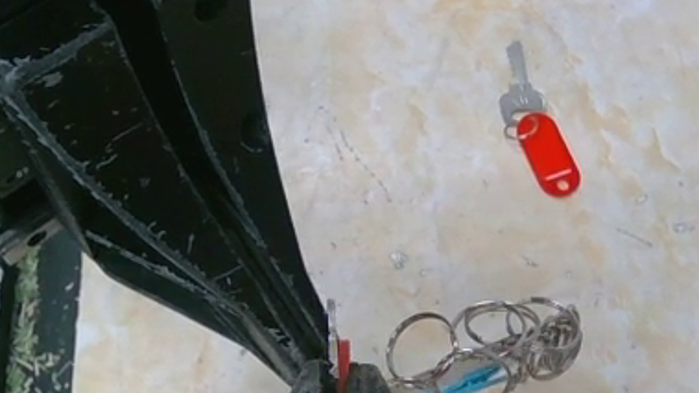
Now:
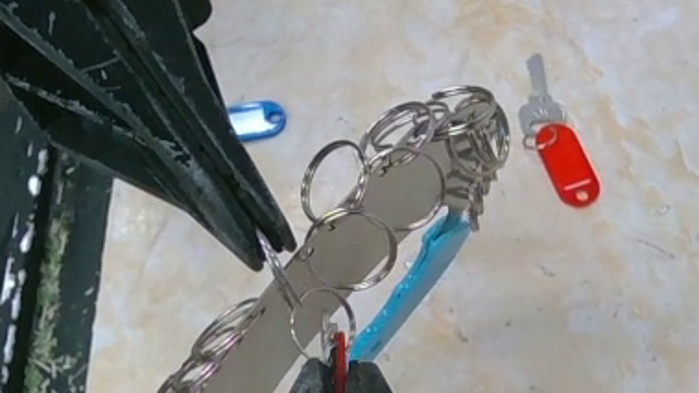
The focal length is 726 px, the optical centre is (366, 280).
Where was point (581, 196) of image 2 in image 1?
[562, 186]
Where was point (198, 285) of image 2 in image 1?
hidden
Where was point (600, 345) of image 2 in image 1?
[582, 334]
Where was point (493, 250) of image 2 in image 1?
[476, 241]
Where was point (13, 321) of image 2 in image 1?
out of view
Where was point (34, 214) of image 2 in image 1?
hidden
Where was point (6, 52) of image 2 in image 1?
moved
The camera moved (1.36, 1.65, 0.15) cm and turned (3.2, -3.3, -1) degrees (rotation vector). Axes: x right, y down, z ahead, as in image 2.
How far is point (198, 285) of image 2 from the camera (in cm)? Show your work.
Match in image 1: hidden, so can't triangulate
Depth: about 37.1 cm
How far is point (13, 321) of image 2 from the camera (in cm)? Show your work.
Match in image 1: out of view, so can't triangulate
Depth: about 37.1 cm
